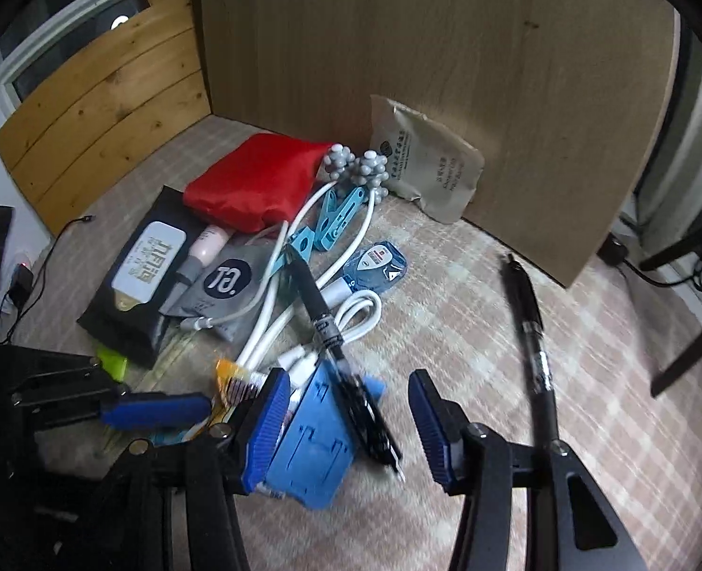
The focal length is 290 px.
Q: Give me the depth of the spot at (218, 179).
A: 7.9 inches
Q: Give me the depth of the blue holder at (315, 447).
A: 5.2 inches
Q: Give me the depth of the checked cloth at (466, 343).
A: 6.2 inches
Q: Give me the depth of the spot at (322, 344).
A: 5.9 inches
